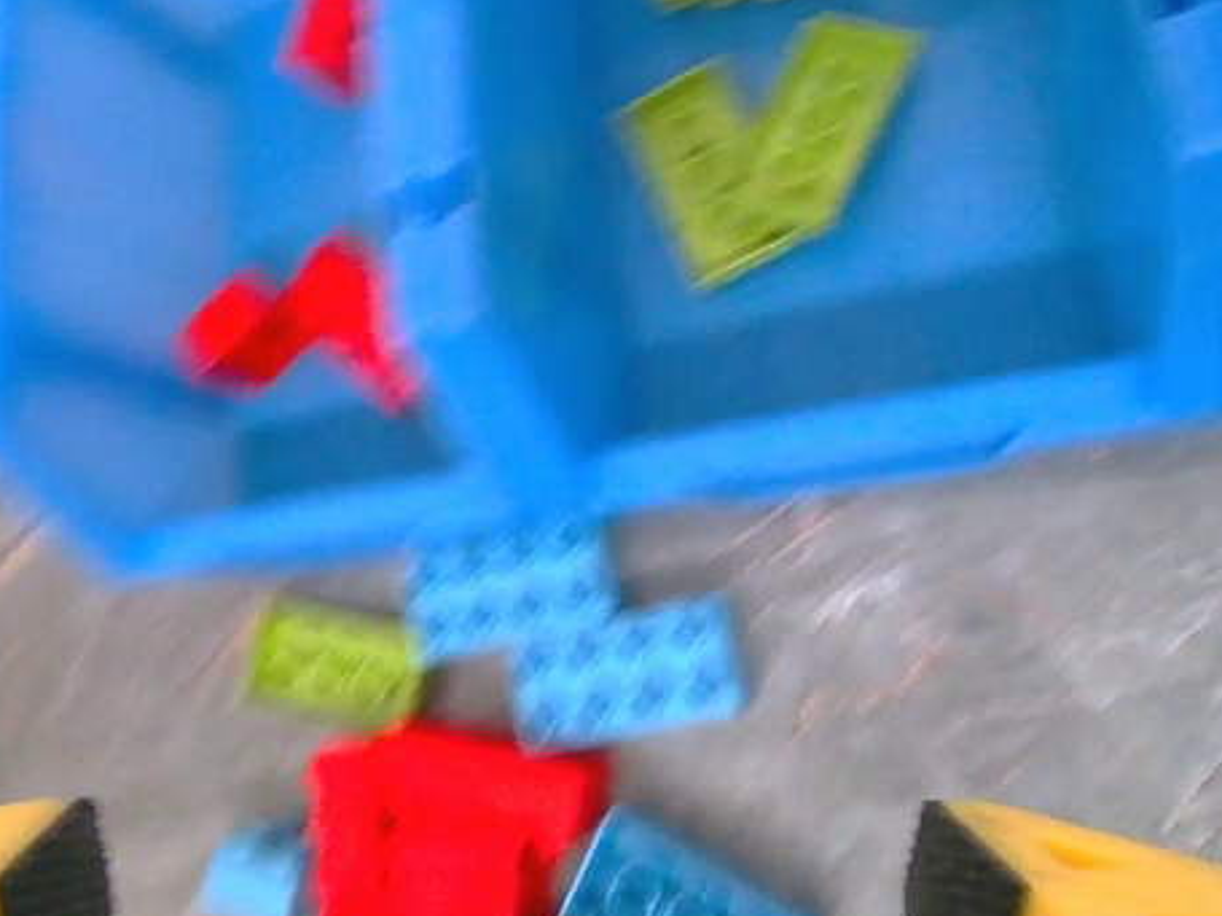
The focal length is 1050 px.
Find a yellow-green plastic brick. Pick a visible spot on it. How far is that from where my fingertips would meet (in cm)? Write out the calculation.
Where the fingertips would meet: at (506, 848), depth ≈ 9.3 cm
Yellow-green plastic brick: at (339, 664), depth ≈ 34.4 cm
Ahead = object depth − fingertip depth = 34.4 − 9.3 = 25.1 cm
Right of the fingertips ≈ -5.4 cm
Down from the fingertips ≈ 3.4 cm
Distance = √(ahead² + right² + down²) = √(25.1² + (-5.4)² + 3.4²) = 25.9 cm
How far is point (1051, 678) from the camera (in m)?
0.27
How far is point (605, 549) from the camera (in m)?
0.31
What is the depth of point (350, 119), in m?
0.39
